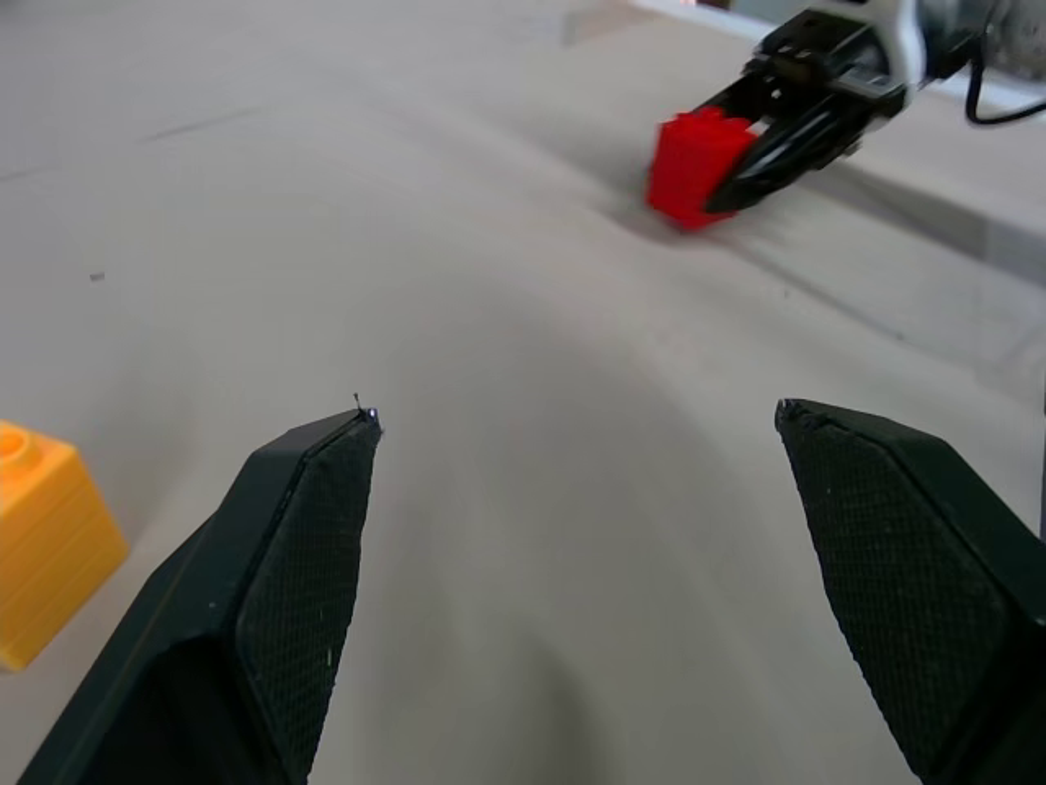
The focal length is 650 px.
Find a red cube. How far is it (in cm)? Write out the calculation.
Pixel: (698, 167)
Endpoints: (680, 226), (715, 109)
Span in pixels = √((715 − 680)² + (226 − 109)²) = 122 px
Real span ≈ 5.2 cm
Distance from the camera = focal length × real span ÷ span in pixels = 650 × 5.2 ÷ 122 = 27.7 cm
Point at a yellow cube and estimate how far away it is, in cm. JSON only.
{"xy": [43, 540], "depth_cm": 13.2}
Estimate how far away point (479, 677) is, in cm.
14.5
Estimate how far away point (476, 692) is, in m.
0.14
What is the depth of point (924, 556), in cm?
6.6
